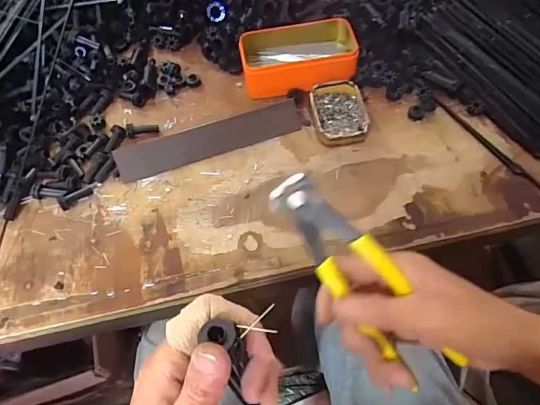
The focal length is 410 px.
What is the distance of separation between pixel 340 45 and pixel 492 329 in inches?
16.81

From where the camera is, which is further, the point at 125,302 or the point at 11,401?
the point at 11,401

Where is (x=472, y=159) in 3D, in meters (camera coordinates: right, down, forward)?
(0.223, -0.047, 0.454)

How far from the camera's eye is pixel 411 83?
517 millimetres

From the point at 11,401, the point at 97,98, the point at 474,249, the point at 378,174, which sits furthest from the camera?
the point at 474,249

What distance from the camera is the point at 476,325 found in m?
0.248

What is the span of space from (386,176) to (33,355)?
0.871m

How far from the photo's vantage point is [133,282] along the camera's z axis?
0.417m

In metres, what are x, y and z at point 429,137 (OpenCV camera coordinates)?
(0.186, -0.075, 0.480)

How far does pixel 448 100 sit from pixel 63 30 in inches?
19.57

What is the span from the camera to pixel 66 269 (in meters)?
0.427

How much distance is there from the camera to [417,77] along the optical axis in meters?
0.515

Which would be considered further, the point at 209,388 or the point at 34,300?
the point at 34,300

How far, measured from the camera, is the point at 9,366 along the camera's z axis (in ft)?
2.935

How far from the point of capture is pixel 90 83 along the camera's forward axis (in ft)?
1.739

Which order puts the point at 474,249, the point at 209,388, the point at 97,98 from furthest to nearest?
the point at 474,249, the point at 97,98, the point at 209,388

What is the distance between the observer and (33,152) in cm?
48.6

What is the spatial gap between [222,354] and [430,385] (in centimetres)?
30.4

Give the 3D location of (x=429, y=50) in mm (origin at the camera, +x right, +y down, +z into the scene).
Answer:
(204, -194, 525)

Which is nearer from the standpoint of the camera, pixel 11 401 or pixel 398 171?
pixel 398 171

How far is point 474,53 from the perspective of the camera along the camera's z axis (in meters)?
0.502

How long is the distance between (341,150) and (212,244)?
7.13 inches

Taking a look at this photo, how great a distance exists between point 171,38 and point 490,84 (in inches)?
16.35
